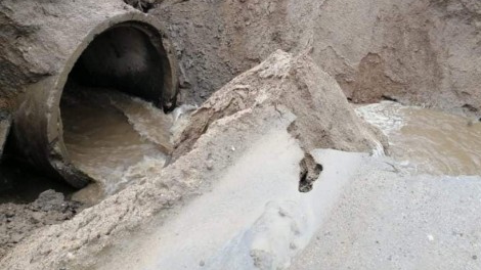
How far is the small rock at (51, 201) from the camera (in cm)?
507.4
